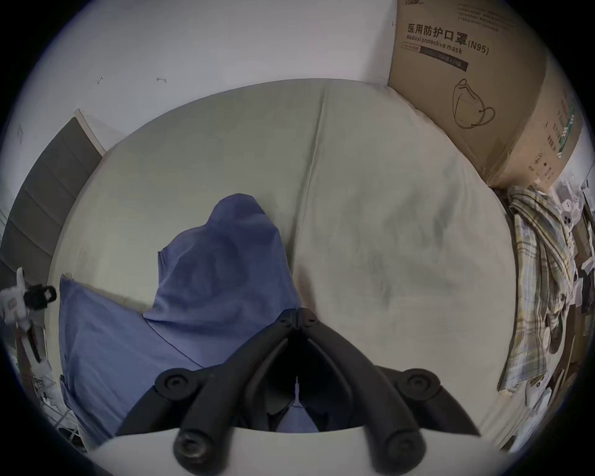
The point at (319, 122) is at a depth of 28.0 cm.
The point at (275, 301) is at a depth of 14.1 cm.
The point at (409, 260) is at a depth of 15.5 cm.
The point at (242, 281) is at a depth of 15.3 cm.
